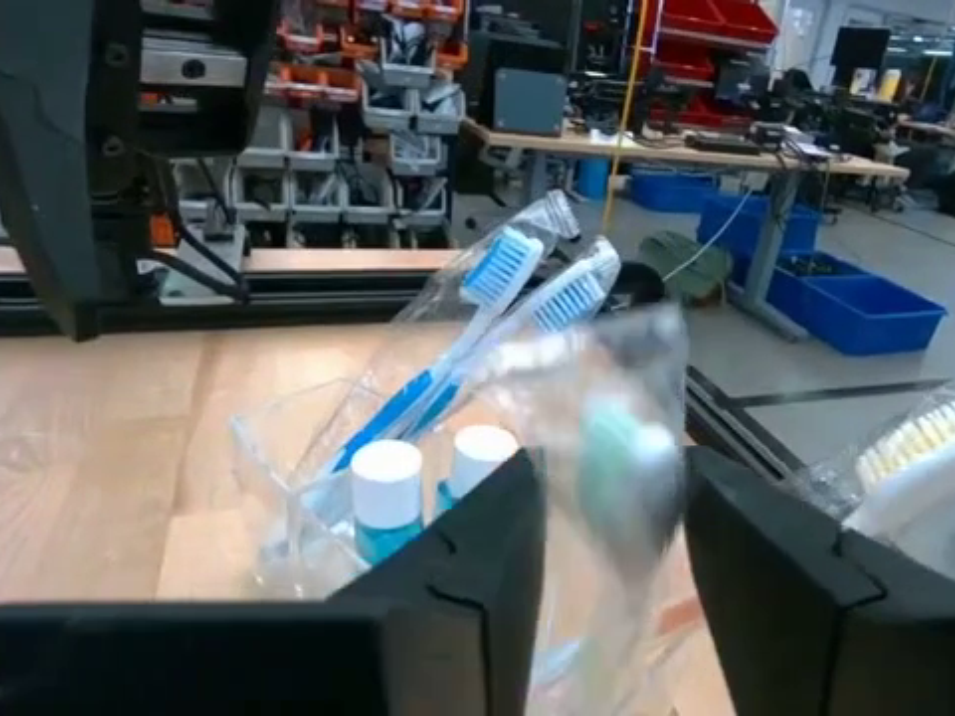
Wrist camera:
Find the gripper-frame vertical offset from the pointing axis to the toothbrush @ 568,299. Give it in centimeters. Return JSON. Use signs: + is up.
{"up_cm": 0.6}
Give the lateral move that would center the gripper on the toothbrush @ 568,299. Give it in centimeters. Return JSON. Positive means right.
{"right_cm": -0.5}
How much more must the gripper move forward for its fingers to be level with the toothbrush @ 568,299, in centimeters? Return JSON.
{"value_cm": 9.1}
